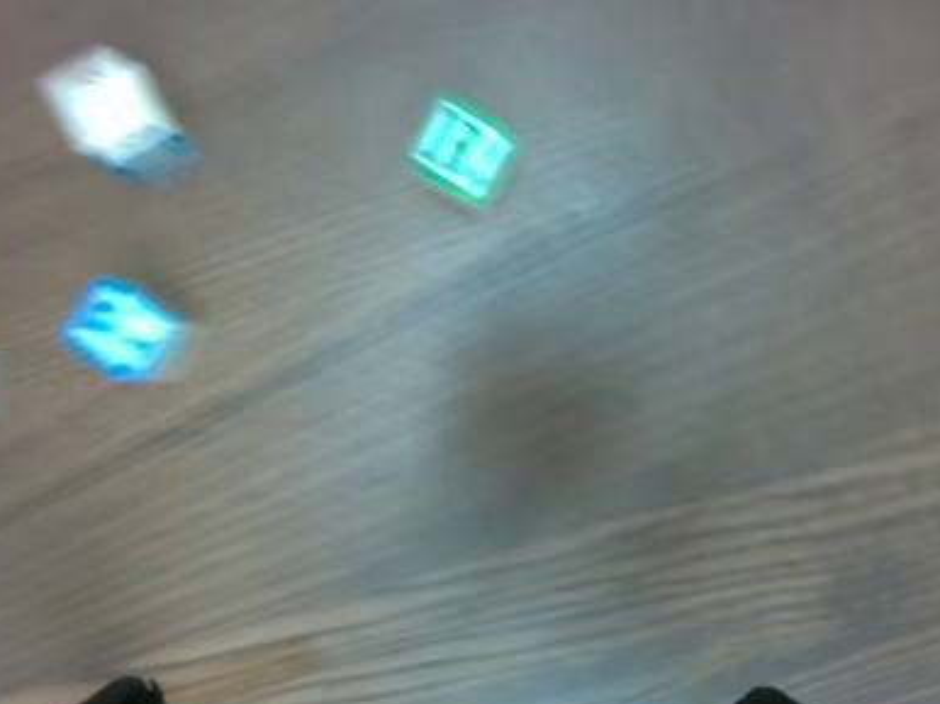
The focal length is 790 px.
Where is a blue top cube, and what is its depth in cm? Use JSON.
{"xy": [122, 332], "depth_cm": 30.0}
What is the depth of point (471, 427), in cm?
32.6
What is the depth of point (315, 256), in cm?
32.3
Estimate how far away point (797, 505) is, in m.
0.319
